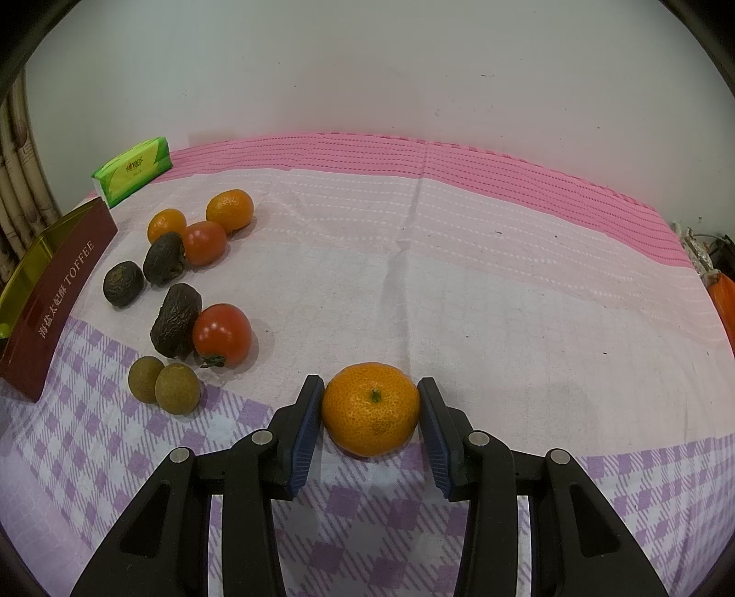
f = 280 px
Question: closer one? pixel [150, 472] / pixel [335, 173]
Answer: Pixel [150, 472]

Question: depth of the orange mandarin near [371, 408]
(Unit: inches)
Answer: About 3.7 inches

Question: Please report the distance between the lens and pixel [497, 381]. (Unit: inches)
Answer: About 5.1 inches

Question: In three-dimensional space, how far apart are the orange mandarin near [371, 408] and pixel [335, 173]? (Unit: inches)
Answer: About 10.0 inches

